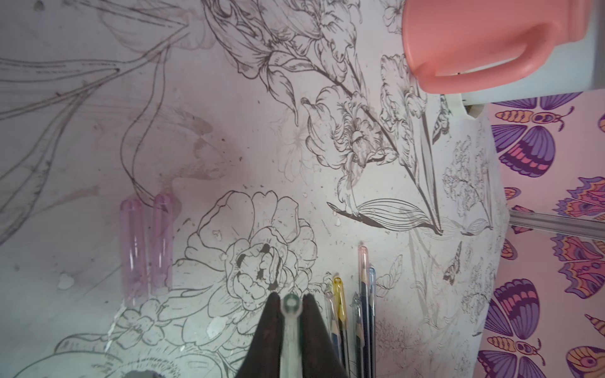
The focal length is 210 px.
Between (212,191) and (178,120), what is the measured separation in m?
0.04

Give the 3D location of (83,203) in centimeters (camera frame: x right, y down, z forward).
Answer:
(-9.3, 0.7, 9.4)

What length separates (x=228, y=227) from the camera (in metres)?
0.13

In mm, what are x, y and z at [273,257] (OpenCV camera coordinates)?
(-14, 50, 156)

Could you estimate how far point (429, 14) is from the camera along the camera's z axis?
20.9 centimetres

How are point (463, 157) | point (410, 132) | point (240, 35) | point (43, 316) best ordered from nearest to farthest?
point (43, 316)
point (240, 35)
point (410, 132)
point (463, 157)

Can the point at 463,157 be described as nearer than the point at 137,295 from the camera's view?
No

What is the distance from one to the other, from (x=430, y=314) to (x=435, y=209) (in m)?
0.16

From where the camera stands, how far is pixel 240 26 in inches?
5.08

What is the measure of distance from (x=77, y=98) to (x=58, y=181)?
0.112 feet

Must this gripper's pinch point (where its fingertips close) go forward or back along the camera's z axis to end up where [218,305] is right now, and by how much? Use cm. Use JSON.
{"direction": "forward", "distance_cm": 3.9}

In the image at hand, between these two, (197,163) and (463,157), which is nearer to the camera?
(197,163)

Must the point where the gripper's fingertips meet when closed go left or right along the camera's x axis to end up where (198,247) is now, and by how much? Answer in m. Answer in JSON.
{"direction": "left", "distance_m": 0.055}

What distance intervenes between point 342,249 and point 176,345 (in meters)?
0.14

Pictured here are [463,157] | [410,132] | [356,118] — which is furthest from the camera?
[463,157]

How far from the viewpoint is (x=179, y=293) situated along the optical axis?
121 millimetres

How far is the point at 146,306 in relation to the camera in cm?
11.2

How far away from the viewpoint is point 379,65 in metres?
0.21

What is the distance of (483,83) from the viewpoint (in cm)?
18.4

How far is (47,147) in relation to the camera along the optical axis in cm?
8.7

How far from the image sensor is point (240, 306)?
143mm

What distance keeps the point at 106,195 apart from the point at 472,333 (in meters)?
0.73

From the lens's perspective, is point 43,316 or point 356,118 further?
point 356,118

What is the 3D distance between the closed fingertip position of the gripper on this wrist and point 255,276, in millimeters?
60

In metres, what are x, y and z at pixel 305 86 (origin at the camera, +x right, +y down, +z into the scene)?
(0.010, -0.070, 0.160)

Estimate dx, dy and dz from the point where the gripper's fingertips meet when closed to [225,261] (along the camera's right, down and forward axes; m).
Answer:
(-0.043, -0.005, 0.039)

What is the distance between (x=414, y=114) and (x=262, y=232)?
23.5cm
